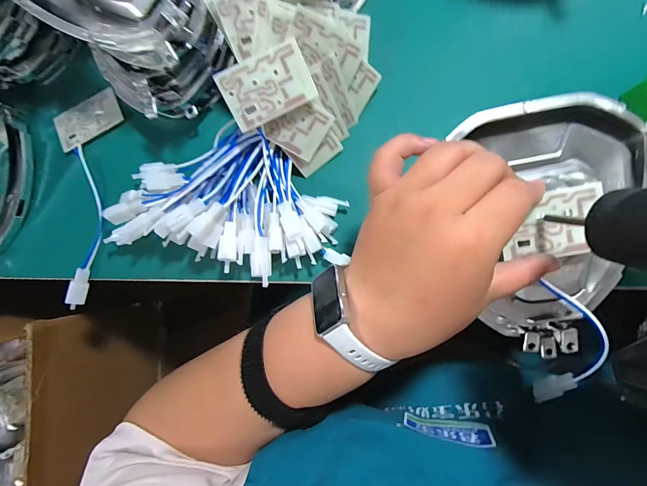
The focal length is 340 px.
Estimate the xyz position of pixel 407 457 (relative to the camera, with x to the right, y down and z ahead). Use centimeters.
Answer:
(5.1, 13.2, 21.0)

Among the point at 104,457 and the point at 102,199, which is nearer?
the point at 104,457

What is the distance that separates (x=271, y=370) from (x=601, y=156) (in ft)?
0.83

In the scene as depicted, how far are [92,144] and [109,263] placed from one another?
10.6 centimetres

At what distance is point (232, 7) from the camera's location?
227 millimetres

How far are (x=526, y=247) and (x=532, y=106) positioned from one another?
0.09 metres

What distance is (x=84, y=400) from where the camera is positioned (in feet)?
1.16

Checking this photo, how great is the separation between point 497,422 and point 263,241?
218 mm

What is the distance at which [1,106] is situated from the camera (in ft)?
0.94

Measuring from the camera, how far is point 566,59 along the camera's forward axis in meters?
0.28

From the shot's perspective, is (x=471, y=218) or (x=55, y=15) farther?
(x=55, y=15)

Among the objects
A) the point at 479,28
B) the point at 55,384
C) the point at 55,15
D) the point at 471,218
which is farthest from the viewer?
the point at 55,384

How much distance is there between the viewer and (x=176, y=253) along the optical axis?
28.5 centimetres

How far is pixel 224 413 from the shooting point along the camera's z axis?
0.792ft

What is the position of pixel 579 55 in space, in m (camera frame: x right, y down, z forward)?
(0.210, -0.153, 0.280)

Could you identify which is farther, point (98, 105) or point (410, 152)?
point (98, 105)

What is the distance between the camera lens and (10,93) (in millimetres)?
301

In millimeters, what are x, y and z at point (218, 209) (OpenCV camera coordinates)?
(-77, -25, 249)

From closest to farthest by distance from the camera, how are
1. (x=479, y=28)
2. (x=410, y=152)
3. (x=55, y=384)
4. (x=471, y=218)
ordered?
(x=471, y=218)
(x=410, y=152)
(x=479, y=28)
(x=55, y=384)

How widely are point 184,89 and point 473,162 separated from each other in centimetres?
22.3

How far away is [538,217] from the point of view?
7.99 inches

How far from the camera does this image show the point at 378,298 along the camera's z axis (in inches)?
7.39

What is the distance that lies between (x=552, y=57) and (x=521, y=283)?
8.37 inches
